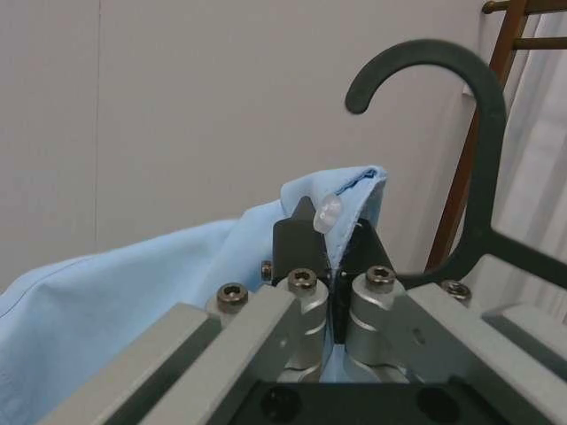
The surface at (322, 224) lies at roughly 156 mm from the camera.
